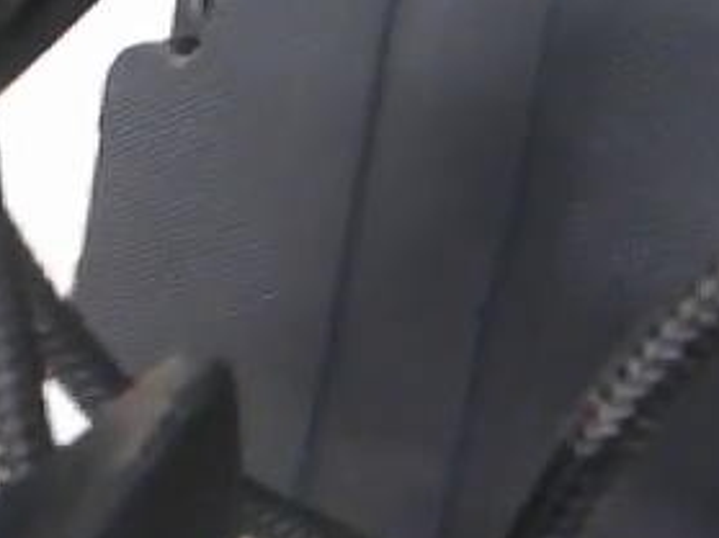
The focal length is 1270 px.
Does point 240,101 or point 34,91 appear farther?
point 34,91

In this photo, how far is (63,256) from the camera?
0.44 meters

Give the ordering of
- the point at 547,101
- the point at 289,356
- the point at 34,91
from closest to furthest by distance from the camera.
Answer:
the point at 547,101, the point at 289,356, the point at 34,91

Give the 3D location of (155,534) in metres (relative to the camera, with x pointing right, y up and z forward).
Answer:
(-0.015, -0.020, 0.099)

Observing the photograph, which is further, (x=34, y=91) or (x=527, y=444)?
(x=34, y=91)

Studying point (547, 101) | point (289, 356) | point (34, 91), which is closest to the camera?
point (547, 101)

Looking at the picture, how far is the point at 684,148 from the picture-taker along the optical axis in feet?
0.60

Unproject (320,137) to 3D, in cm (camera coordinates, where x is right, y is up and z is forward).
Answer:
(-0.8, 2.6, 24.8)

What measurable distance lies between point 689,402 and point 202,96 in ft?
0.43

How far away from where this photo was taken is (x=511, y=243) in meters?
0.21

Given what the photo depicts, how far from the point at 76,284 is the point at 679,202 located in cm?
18.3

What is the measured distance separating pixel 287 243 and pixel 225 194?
2.3 cm

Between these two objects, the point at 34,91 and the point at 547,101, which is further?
the point at 34,91

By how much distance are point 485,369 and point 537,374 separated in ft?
0.04

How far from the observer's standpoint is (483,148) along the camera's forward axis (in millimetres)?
214

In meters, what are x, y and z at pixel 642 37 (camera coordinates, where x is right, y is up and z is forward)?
(0.043, 0.035, 0.186)

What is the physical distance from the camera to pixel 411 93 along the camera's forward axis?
22.7 centimetres

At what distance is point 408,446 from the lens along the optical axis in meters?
0.24

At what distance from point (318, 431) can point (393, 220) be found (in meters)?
0.05

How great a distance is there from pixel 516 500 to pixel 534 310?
0.03 meters

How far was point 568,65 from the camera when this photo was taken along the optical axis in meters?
0.20

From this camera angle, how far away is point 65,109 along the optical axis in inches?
17.30

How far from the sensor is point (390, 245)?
23.6 centimetres
